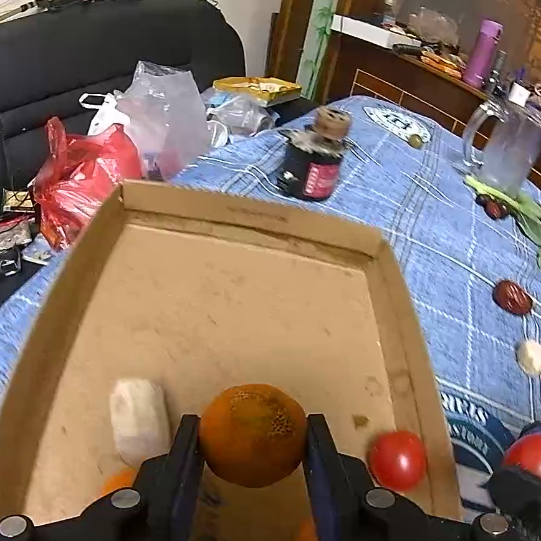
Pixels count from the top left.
the brown cardboard box at (199, 293) is the destination; in depth from the camera, the orange at (251, 430) goes farther
Centring the red tomato at (396, 459) horizontally in the photo means moving it to the left.
depth from camera, the red tomato at (396, 459) vs the orange at (251, 430): farther
Vertical direction of the brown cardboard box at (199, 293) from the red tomato at (396, 459) in the frame: up
Moving the brown cardboard box at (199, 293) over to the red tomato at (396, 459) requires a horizontal shift in the frame to the right.
direction to move the orange at (251, 430) to reach the red tomato at (396, 459), left or right: right
The vertical direction in the picture that takes the brown cardboard box at (199, 293) to the orange at (251, 430) is down.
